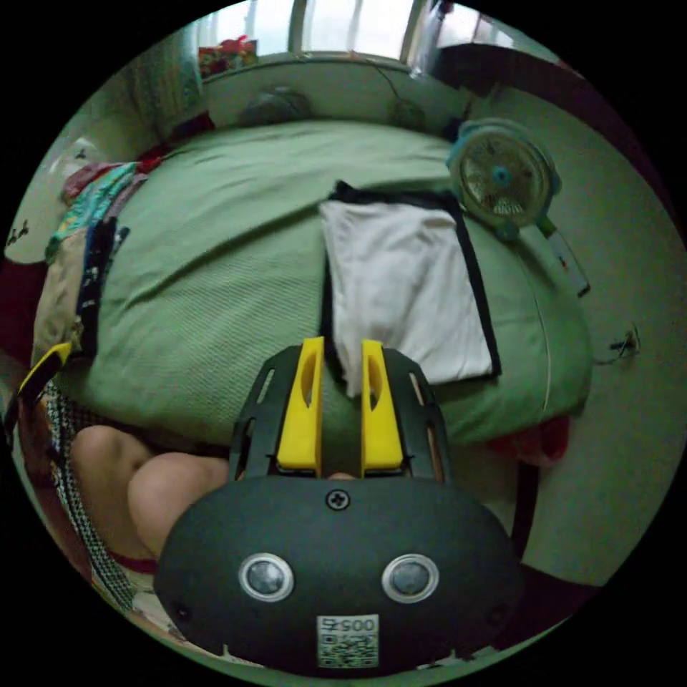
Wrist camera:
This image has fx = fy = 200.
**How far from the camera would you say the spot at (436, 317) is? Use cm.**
27.5

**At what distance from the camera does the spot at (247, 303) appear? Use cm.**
28.0

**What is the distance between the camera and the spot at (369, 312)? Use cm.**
24.4

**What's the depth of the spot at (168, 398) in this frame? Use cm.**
22.8

